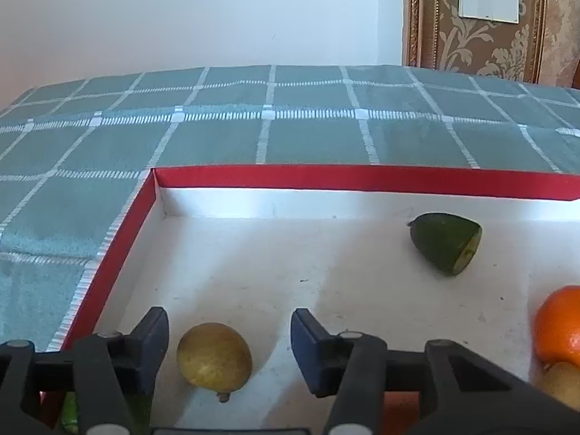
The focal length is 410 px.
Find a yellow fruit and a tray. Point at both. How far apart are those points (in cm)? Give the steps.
Yellow fruit: pixel (215, 354), depth ≈ 14.5 cm
Tray: pixel (258, 178), depth ≈ 24.0 cm
Difference across the image ≈ 7.6 cm
Depth difference = 24.0 - 14.5 = 9.5 cm
Total distance = √(difference across the image² + depth difference²) = √(7.6² + 9.5²) = 12.2 cm
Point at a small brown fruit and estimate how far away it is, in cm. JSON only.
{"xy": [564, 384], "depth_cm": 11.3}
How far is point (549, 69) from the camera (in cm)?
76.7
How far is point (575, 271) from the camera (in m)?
0.184
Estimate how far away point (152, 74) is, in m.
0.532
